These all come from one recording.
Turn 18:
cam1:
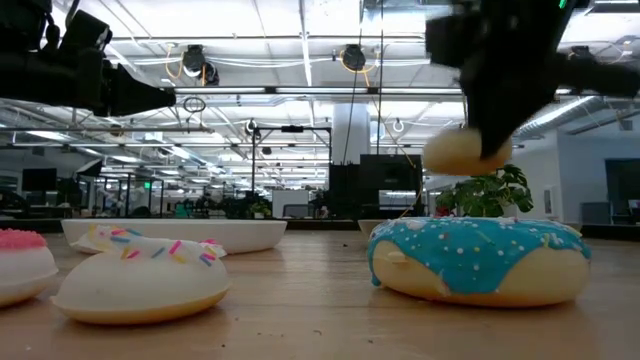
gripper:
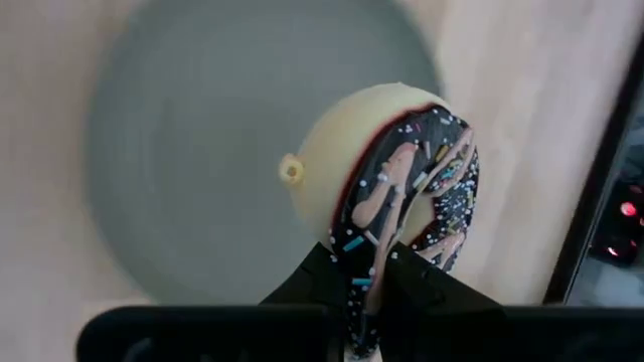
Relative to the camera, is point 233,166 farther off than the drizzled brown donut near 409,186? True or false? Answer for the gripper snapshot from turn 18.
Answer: True.
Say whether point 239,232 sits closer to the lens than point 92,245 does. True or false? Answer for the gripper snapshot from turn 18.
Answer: False.
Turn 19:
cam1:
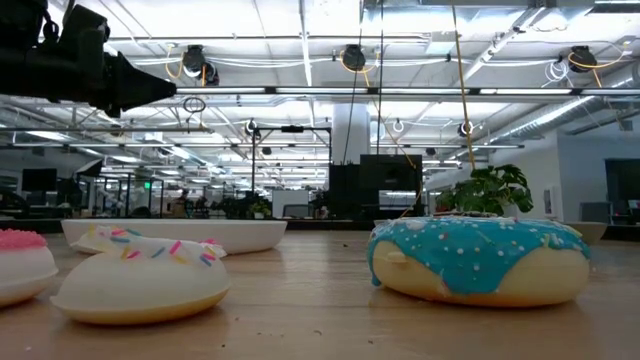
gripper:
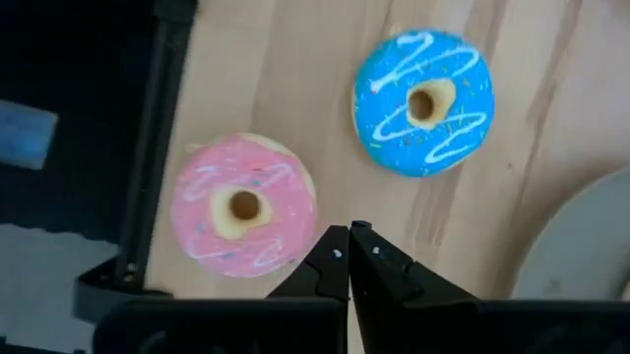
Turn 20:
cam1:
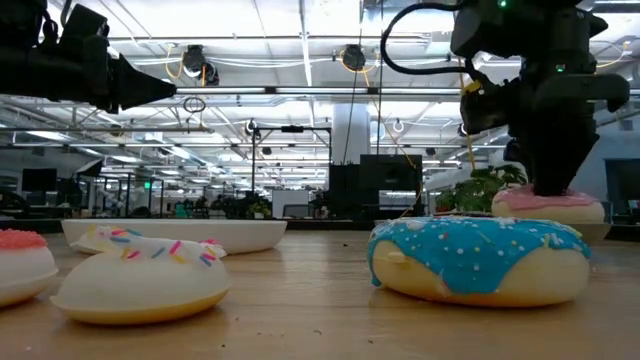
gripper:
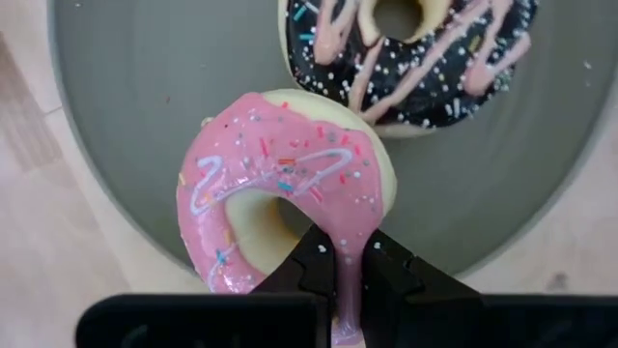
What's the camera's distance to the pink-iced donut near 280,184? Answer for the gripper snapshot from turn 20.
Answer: Maybe 94 mm.
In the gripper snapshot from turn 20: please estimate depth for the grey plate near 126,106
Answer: That's 140 mm.
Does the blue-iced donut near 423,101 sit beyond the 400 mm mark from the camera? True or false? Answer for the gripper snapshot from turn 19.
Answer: False.
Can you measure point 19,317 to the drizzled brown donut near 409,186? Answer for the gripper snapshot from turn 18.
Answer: Looks like 180 mm.
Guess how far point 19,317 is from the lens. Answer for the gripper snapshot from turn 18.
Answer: Roughly 147 mm.
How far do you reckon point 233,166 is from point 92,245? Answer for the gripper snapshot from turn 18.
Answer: About 74 mm apart.
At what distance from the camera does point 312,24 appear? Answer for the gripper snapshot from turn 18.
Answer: It's about 178 mm away.
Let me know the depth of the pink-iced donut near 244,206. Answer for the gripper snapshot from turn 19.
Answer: It's 189 mm away.
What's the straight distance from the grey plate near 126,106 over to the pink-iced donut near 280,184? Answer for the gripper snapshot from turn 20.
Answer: Best guess: 93 mm.
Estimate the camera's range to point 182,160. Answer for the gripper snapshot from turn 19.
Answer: It's about 190 mm away.
